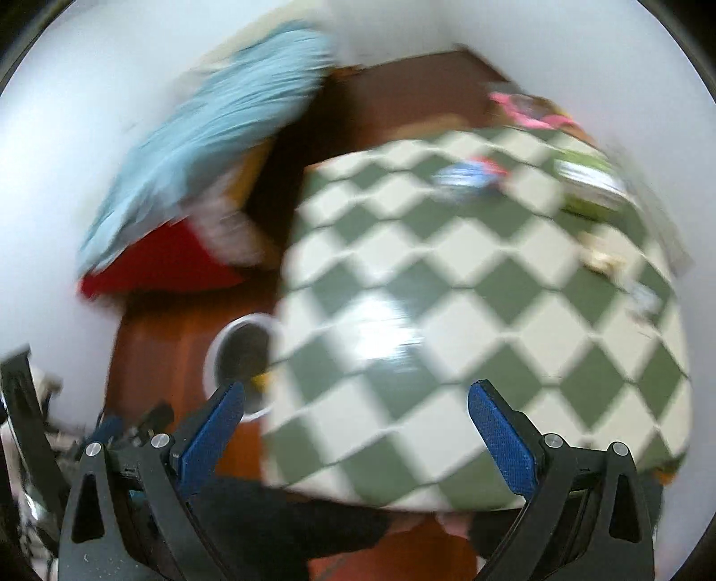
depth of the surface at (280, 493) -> Around 36.6 centimeters.
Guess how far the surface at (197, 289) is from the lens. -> Looks like 107.0 centimeters.
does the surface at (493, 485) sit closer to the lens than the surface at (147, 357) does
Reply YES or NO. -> YES.
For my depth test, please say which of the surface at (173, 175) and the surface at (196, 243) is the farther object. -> The surface at (196, 243) sits farther back.
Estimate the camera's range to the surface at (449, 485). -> That's 22.0 centimeters.
